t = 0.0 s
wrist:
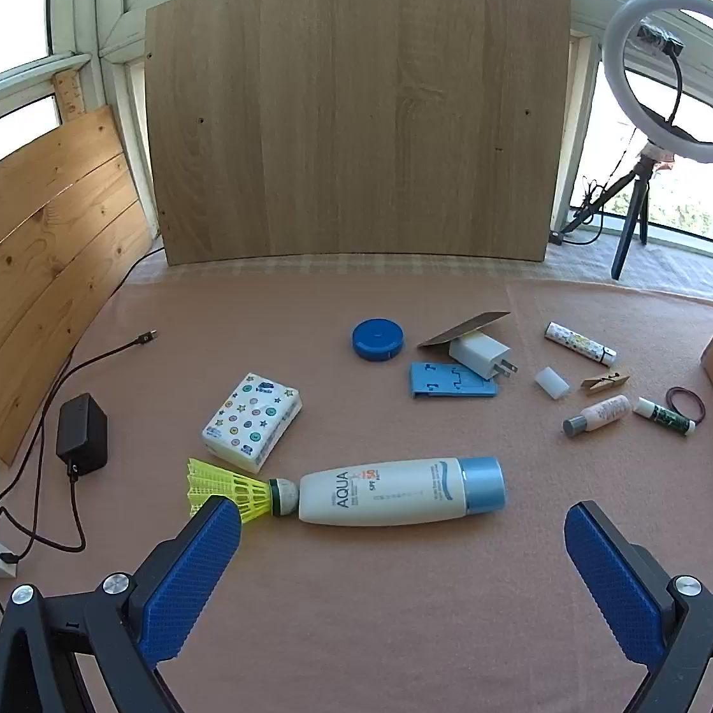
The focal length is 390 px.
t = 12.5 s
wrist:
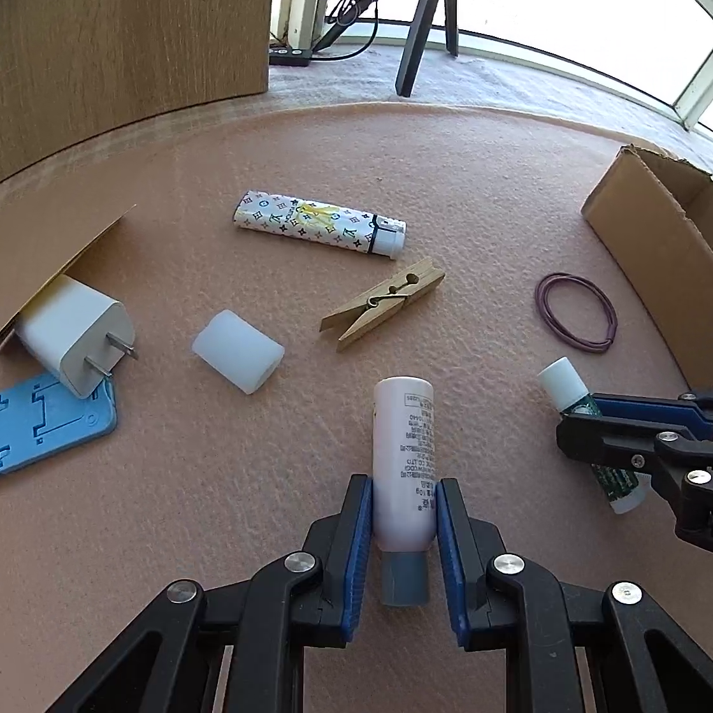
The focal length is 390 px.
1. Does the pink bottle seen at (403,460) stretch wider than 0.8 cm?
yep
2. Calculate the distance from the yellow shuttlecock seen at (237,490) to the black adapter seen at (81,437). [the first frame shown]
My estimate is 17.2 cm.
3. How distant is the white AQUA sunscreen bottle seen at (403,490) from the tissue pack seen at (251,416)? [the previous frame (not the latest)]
Around 13.0 cm, point to point.
